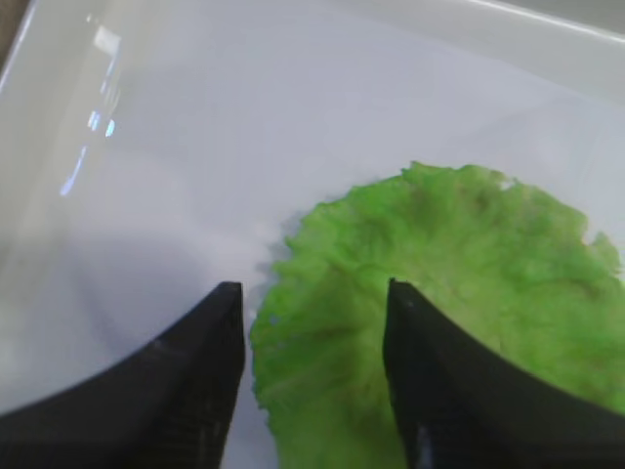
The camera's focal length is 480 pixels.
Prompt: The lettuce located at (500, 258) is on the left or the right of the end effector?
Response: Hmm, right.

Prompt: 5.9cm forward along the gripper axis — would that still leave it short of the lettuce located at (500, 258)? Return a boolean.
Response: False

